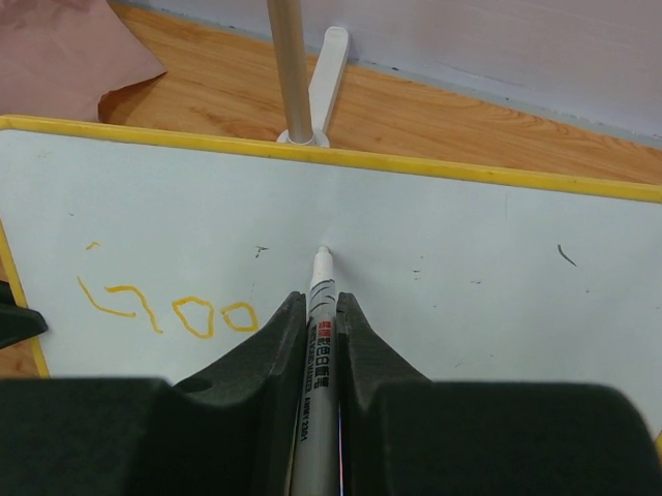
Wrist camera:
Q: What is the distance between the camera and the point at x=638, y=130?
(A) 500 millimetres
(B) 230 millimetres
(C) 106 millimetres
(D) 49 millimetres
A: (A)
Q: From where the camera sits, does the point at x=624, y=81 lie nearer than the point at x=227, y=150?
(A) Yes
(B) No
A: (B)
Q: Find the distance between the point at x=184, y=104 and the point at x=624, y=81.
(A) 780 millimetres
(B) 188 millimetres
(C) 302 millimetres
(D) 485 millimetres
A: (D)
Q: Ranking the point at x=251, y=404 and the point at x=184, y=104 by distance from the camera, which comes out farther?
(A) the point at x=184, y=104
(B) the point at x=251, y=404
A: (A)
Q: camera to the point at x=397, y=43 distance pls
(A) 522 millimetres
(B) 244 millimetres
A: (A)
